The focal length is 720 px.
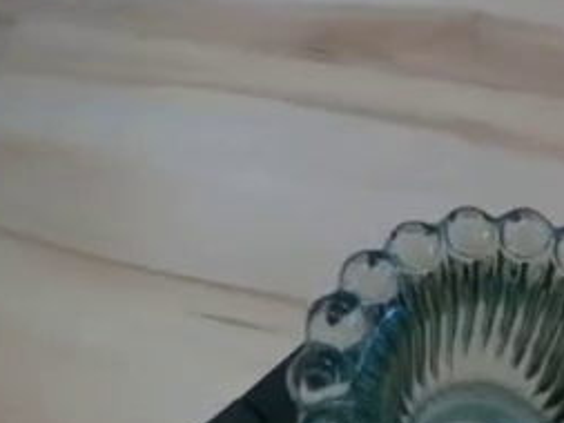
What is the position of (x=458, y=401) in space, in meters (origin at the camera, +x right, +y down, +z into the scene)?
(0.021, 0.022, 0.083)

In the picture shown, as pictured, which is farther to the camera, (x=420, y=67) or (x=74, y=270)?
(x=420, y=67)

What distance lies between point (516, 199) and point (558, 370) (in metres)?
0.122

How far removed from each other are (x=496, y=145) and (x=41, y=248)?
12.6cm

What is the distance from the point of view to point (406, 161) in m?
0.204

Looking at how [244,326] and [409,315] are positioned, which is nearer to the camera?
[409,315]

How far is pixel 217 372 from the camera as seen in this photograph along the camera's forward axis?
177mm

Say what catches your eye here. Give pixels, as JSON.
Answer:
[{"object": "pale glass candle holder", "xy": [498, 397]}]

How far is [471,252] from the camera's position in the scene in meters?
0.077

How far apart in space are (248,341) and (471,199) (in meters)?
0.071

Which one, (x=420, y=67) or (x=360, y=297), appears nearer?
(x=360, y=297)

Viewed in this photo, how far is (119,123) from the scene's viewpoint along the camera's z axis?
0.223 meters

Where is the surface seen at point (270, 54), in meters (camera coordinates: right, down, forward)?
(-0.003, -0.049, 0.232)

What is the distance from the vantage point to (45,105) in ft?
0.754

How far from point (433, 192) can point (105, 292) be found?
3.52 inches

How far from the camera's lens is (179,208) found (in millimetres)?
204

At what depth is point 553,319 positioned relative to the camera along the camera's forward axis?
0.077m

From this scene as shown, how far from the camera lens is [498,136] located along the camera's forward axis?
8.04 inches
